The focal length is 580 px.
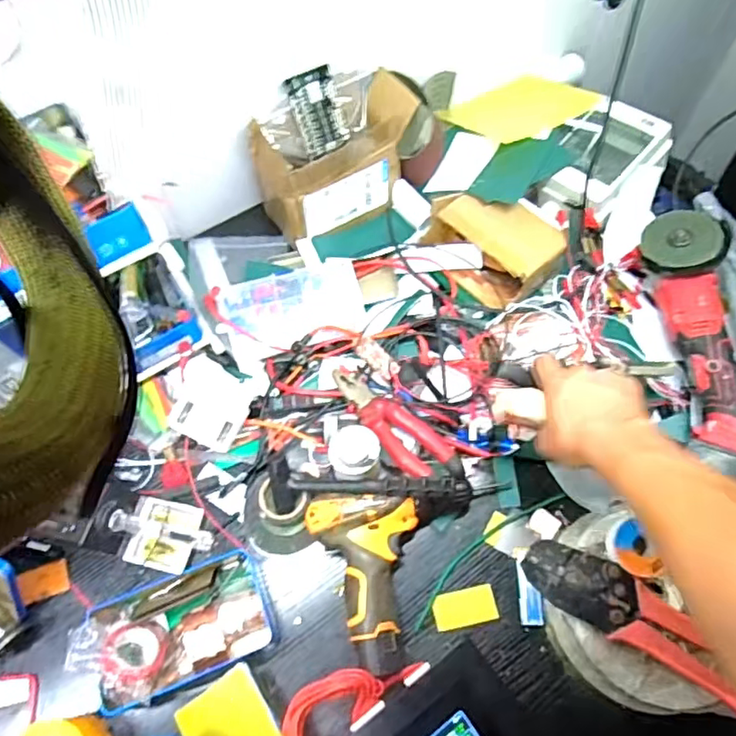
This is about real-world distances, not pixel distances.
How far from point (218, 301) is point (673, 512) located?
570 millimetres

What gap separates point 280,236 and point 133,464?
0.373 m

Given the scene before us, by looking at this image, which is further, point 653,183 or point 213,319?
point 653,183

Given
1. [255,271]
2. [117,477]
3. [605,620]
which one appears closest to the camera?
[605,620]

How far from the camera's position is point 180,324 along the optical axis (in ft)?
2.320

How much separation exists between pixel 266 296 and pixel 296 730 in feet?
1.570

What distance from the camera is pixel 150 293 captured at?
2.398 feet

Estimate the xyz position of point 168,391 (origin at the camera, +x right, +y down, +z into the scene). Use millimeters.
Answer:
(-250, 29, 729)

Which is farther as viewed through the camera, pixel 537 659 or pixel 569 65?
pixel 569 65

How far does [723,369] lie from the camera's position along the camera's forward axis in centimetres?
70.4

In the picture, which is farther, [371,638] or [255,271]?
[255,271]

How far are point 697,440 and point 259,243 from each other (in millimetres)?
620

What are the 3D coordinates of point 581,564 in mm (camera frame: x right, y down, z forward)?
(205, 189, 560)

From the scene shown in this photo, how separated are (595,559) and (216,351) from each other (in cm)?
49.1

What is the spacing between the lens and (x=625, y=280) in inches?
32.31

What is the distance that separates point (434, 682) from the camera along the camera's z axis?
0.552m

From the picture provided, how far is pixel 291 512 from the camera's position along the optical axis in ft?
2.150

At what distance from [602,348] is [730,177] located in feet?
2.554

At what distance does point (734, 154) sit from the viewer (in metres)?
1.197

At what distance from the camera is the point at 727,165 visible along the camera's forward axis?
1.208m

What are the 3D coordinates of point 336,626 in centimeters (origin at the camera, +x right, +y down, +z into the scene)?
(-3.4, 28.1, 63.3)

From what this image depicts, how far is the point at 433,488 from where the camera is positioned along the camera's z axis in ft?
1.997

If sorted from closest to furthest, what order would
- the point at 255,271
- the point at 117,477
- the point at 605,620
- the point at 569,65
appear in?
the point at 605,620, the point at 117,477, the point at 255,271, the point at 569,65
